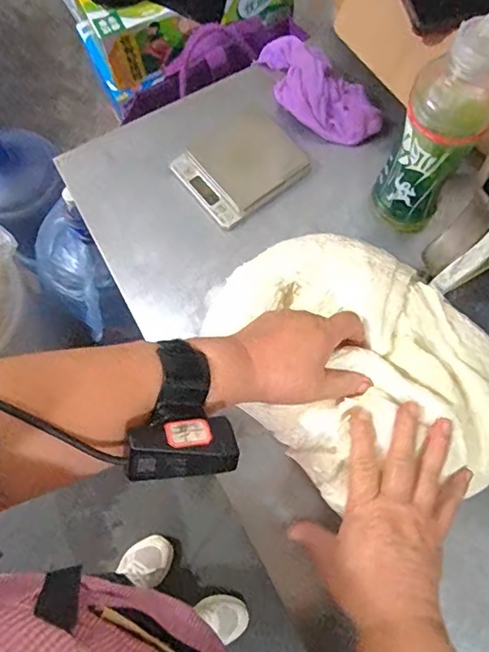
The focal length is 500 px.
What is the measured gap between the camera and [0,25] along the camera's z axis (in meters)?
1.861

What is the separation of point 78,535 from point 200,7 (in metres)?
1.108

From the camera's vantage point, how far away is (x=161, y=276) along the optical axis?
540 mm

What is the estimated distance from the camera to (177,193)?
0.573m

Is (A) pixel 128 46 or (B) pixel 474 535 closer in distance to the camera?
(B) pixel 474 535

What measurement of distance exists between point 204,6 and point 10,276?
24.50 inches

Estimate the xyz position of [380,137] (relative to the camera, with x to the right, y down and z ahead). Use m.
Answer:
(0.156, -0.216, 0.574)

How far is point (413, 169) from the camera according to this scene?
0.456 meters

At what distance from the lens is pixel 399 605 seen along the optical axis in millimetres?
331

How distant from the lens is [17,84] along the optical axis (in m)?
1.792

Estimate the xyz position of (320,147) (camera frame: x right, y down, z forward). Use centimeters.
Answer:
(8.7, -20.5, 57.7)

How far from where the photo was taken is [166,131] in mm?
593

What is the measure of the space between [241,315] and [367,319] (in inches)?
4.49

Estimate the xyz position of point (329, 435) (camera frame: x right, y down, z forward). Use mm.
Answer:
(70, 90, 411)

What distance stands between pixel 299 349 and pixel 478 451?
0.179 meters

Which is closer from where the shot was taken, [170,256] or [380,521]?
[380,521]

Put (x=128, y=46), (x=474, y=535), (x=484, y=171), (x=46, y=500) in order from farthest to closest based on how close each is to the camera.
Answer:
1. (x=46, y=500)
2. (x=128, y=46)
3. (x=474, y=535)
4. (x=484, y=171)

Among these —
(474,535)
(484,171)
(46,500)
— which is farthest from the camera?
(46,500)

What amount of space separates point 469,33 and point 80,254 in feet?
2.574

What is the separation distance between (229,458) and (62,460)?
0.340ft

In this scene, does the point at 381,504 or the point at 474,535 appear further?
the point at 474,535

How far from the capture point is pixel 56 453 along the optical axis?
11.92 inches

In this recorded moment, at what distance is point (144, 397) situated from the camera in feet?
1.082
